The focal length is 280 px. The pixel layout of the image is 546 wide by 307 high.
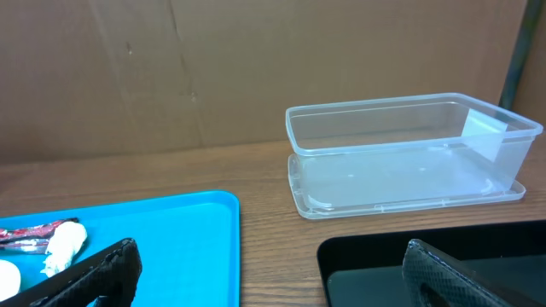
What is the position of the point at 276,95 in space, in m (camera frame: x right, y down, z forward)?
(0.014, -0.125, 0.604)

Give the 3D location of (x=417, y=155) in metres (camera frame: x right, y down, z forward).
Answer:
(0.196, 0.004, 0.367)

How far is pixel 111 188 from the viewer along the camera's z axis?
1.697ft

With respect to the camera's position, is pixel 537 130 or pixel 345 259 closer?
pixel 345 259

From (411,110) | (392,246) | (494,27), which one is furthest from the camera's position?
(494,27)

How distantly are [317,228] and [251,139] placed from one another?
1.064 feet

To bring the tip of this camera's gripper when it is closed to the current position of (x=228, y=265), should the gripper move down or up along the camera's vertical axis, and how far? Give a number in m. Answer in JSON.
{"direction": "down", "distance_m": 0.097}

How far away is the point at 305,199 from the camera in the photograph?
0.41 m

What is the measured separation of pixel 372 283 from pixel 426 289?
0.23 m

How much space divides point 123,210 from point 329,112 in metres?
0.38

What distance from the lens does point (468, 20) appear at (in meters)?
0.55

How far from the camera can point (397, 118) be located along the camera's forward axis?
1.654ft

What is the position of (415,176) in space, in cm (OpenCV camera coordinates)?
(20.1, 3.3, 38.4)

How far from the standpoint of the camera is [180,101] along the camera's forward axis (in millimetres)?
602

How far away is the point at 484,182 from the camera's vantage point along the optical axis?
0.40 m

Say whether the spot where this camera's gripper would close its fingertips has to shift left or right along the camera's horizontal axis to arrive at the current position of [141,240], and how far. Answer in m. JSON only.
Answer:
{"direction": "left", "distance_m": 0.177}

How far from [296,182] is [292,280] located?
19.3 centimetres

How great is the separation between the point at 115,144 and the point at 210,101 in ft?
0.83

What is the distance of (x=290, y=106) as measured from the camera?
61.6 cm

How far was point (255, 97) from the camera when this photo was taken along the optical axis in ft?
1.98

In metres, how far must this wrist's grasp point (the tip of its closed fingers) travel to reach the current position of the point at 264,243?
0.27

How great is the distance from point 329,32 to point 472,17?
284 millimetres

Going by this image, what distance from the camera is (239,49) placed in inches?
21.93

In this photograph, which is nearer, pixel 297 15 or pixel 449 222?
pixel 449 222

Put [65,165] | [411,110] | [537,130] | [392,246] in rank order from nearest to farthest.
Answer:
[392,246], [537,130], [411,110], [65,165]

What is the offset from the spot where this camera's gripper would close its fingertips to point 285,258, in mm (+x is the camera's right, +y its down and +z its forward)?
(18, 92, 235)

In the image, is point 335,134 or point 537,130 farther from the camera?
point 335,134
